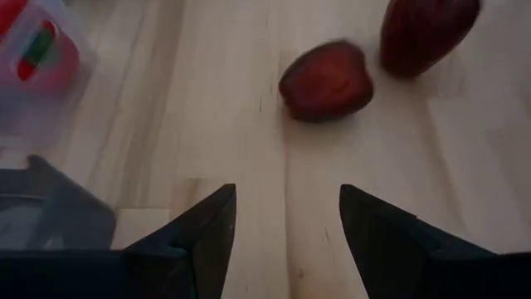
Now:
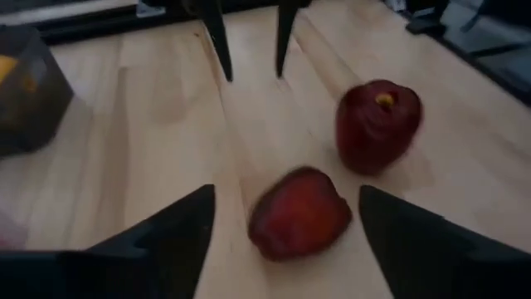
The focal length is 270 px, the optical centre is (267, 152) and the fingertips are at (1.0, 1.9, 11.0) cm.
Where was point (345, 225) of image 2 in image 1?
[365, 101]
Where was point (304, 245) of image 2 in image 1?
[325, 101]
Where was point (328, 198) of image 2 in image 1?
[357, 69]
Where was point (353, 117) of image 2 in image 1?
[404, 4]
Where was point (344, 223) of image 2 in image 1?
[365, 97]
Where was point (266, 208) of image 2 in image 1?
[299, 66]
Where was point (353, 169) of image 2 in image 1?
[389, 70]
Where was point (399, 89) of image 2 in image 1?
out of view
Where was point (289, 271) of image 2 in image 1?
[305, 132]
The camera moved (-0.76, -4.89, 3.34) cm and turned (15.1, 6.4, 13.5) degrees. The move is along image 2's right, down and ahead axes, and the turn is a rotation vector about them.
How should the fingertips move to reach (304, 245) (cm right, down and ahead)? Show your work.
In image 1: (325, 101)
Lens distortion: small
With the camera's turn undone = (325, 101) rotated by (-15.1, -6.4, -13.5) degrees = (289, 164)
Shift in y = 164 - 245 = -81 px
Pixels from centre = 164 - 152 = 12 px
Depth = (focal length * move down - pixels from centre * move ahead) / shift = (270 * (-4.89) - 12 * 3.34) / (-81) = (-1320.3 - 40.08) / (-81) = -1360.38 / (-81) = 16.8 cm
Right of the camera = (x - centre x) * depth / focal length = (304 - 267) * 16.8 / 270 = 2.3 cm
Down from the camera = (y - centre y) * depth / focal length = (245 - 152) * 16.8 / 270 = 5.8 cm
Offset = (right, down, depth) - fingertips = (2.3, 5.8, 16.8) - (1.0, 1.9, 11.0) = (1.3, 3.9, 5.8) cm
Between the fingers? no
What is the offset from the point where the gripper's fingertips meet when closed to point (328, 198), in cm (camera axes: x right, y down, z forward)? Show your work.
In image 1: (357, 69)
Lens distortion: small
With the camera's turn undone = (357, 69) rotated by (-15.1, -6.4, -13.5) degrees = (309, 130)
Shift in y = 130 - 198 = -68 px
Pixels from centre = 130 - 152 = -22 px
Depth = (focal length * move down - pixels from centre * move ahead) / shift = (270 * (-4.89) - (-22) * 3.34) / (-68) = (-1320.3 - (-73.48)) / (-68) = -1246.82 / (-68) = 18.3 cm
Right of the camera = (x - centre x) * depth / focal length = (328 - 267) * 18.3 / 270 = 4.1 cm
Down from the camera = (y - centre y) * depth / focal length = (198 - 152) * 18.3 / 270 = 3.1 cm
Offset = (right, down, depth) - fingertips = (4.1, 3.1, 18.3) - (1.0, 1.9, 11.0) = (3.1, 1.2, 7.3) cm
Between the fingers? no
